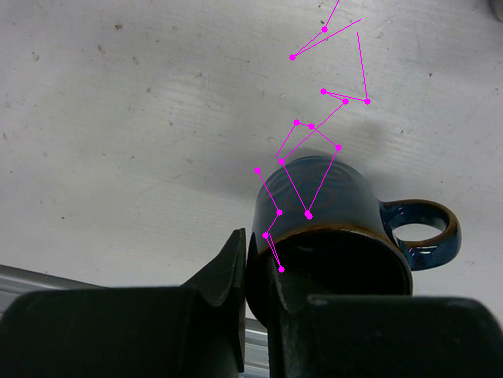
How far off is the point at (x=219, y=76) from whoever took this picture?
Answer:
0.158m
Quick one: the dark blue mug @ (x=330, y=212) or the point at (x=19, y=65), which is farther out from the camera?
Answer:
the point at (x=19, y=65)
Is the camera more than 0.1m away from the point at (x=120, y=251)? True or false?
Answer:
true
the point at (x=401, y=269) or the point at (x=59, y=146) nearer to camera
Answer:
the point at (x=401, y=269)
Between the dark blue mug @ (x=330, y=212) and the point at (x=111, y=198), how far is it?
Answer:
0.148m
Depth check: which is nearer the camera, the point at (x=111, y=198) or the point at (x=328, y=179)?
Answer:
the point at (x=328, y=179)
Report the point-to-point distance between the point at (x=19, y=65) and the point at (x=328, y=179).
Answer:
0.172m
